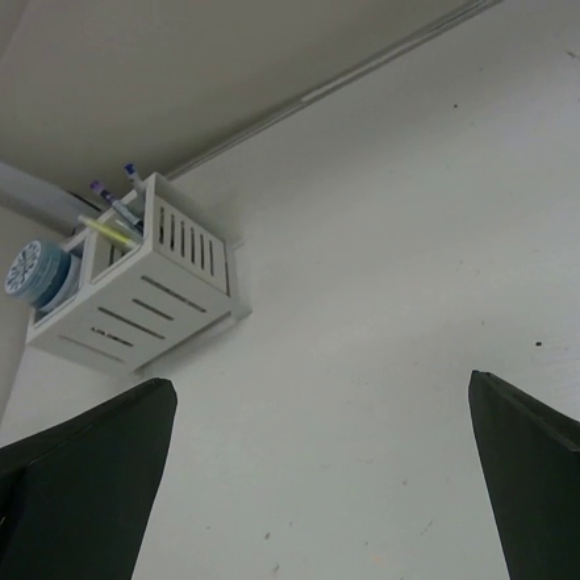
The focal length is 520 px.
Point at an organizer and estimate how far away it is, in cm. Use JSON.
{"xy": [142, 299], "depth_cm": 48.0}
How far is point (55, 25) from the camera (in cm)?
60.0
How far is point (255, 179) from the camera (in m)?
0.64
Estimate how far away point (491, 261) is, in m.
0.41
